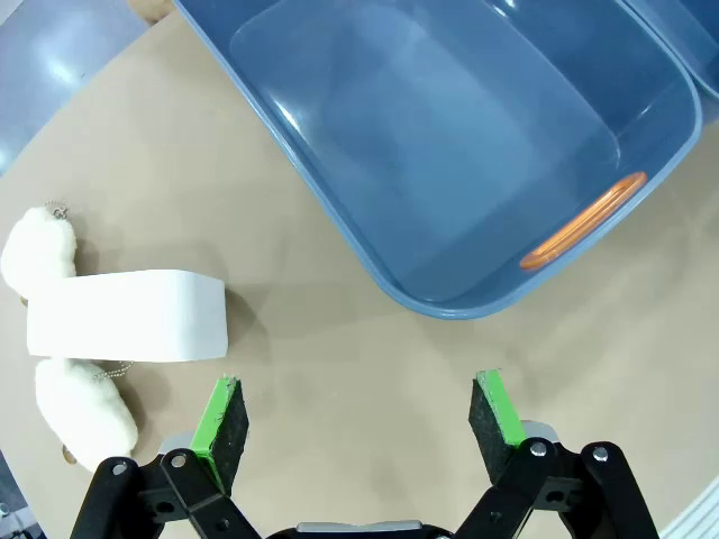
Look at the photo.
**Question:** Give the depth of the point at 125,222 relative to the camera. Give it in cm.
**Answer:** 27.3cm

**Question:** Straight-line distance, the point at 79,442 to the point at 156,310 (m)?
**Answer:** 0.138m

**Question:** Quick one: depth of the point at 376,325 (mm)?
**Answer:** 246mm

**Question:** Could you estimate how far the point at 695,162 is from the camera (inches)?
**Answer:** 9.2in

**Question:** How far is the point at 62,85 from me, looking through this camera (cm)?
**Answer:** 142.9cm

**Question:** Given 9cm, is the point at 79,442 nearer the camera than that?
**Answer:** no

